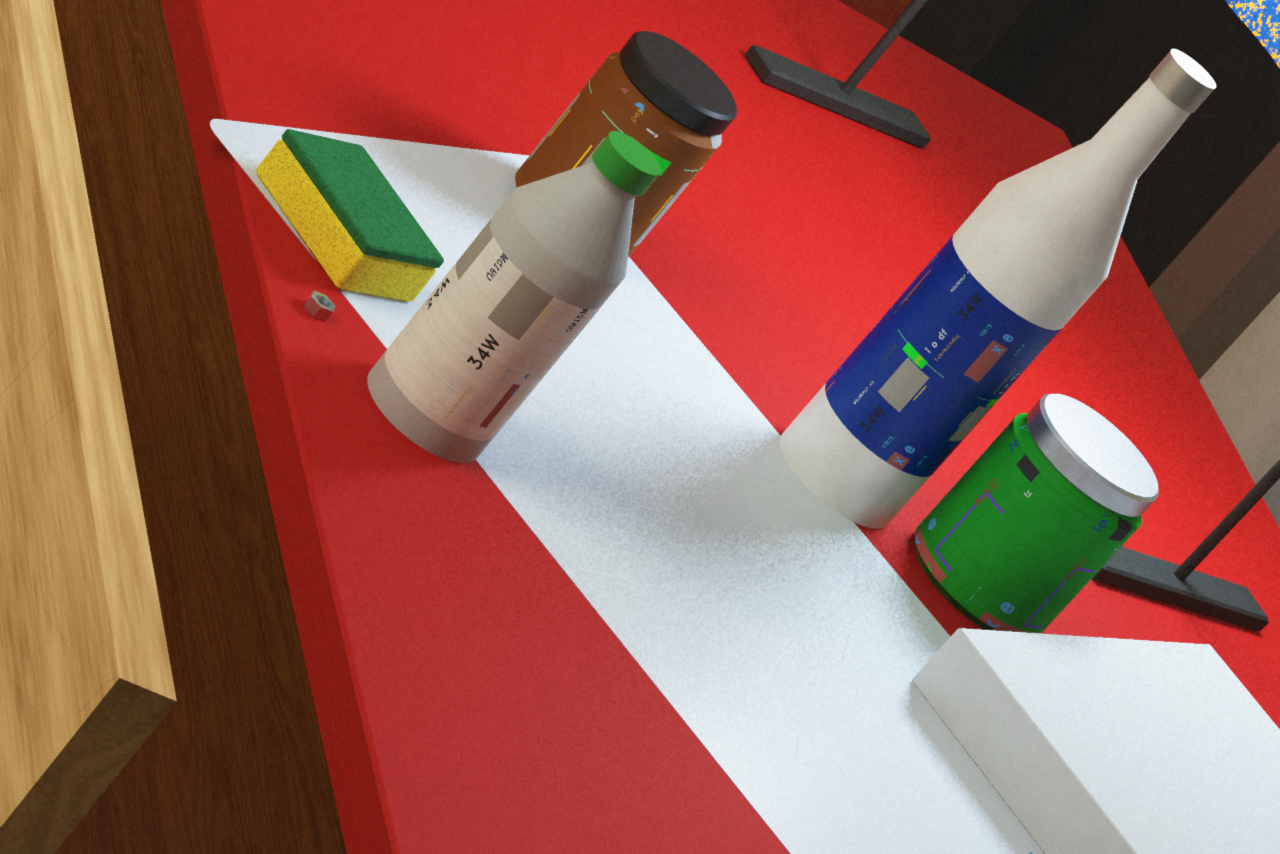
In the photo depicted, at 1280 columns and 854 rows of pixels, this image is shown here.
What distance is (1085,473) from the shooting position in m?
2.04

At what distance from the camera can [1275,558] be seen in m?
2.47

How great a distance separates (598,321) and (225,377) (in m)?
1.40

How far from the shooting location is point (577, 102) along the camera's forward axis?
2.11 meters

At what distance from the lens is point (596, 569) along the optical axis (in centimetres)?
184.5

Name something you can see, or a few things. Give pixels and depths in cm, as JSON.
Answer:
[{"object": "bottle", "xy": [982, 310], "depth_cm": 202.5}]

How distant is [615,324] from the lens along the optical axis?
6.832 ft

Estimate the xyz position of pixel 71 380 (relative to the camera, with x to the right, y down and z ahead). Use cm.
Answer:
(-18.3, -1.5, 124.7)

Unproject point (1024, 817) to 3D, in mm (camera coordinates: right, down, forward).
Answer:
(191, 194, 1930)

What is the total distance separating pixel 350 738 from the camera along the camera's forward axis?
1.61 metres

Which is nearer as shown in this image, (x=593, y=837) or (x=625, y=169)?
(x=593, y=837)

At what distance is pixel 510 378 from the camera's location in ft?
5.94

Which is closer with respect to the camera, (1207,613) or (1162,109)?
(1162,109)

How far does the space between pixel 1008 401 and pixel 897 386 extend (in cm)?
34.1

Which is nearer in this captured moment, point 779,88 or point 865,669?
point 865,669

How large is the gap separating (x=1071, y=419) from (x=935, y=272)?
0.11 metres

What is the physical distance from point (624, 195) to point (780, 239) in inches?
22.12

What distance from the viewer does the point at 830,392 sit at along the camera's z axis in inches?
81.90
